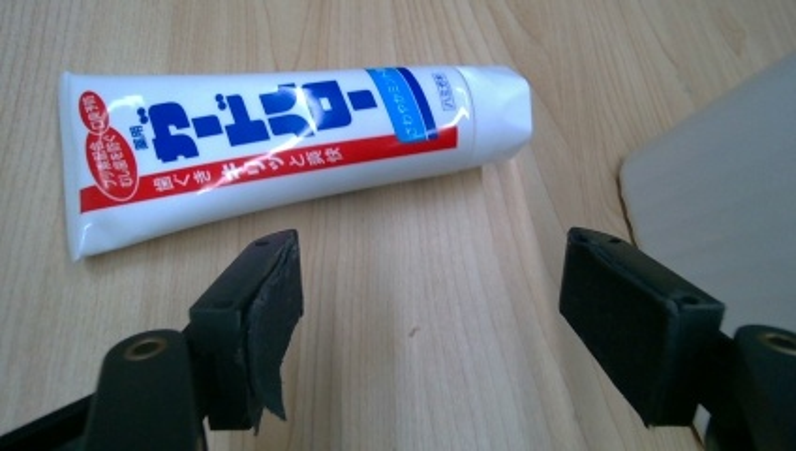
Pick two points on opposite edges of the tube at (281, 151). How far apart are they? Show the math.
Real size ≈ 15.2 cm
Endpoints: (62, 166), (530, 136)
Size in pixels = √((530 − 62)² + (166 − 136)²) = 469 px
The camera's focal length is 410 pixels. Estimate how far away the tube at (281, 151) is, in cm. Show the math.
Distance from the camera = focal length × real size ÷ size in pixels = 410 × 15.2 ÷ 469 = 13.3 cm
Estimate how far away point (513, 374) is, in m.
0.152
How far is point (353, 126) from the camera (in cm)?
12.8
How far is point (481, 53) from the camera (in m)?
0.201
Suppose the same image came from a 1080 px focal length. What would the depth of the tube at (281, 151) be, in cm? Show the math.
Distance from the camera = focal length × real size ÷ size in pixels = 1080 × 15.2 ÷ 469 = 35.0 cm
